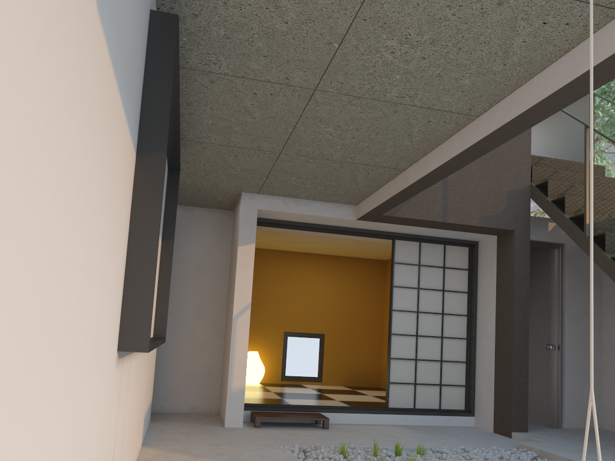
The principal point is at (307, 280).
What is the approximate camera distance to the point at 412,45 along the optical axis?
7.88 ft

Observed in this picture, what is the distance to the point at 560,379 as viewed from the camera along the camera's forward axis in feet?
18.6

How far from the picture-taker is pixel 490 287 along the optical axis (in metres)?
5.66

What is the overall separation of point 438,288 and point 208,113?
139 inches

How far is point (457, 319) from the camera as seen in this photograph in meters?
5.94

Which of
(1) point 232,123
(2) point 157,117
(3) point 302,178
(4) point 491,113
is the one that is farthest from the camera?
(3) point 302,178

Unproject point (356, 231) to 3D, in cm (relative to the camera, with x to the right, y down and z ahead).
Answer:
(52, -52, 565)

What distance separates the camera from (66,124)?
890mm

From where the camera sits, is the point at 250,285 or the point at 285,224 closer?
the point at 250,285

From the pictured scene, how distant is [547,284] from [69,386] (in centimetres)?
568

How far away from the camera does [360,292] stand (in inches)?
337

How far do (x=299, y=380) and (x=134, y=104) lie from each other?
6785 mm

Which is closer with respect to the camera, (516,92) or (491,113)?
(516,92)

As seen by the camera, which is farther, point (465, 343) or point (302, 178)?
point (465, 343)

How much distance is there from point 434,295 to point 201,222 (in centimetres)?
268

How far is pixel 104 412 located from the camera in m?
1.65

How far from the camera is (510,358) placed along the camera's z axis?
5.21 m

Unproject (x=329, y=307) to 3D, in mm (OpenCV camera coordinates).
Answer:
(347, 429, 8404)

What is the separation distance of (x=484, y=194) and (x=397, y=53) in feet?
10.2

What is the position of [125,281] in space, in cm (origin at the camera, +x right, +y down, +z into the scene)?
(-65, 0, 189)

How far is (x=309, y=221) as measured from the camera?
5474 millimetres

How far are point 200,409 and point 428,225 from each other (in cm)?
302

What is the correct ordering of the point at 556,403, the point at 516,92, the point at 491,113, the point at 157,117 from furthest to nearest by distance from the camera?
1. the point at 556,403
2. the point at 491,113
3. the point at 516,92
4. the point at 157,117
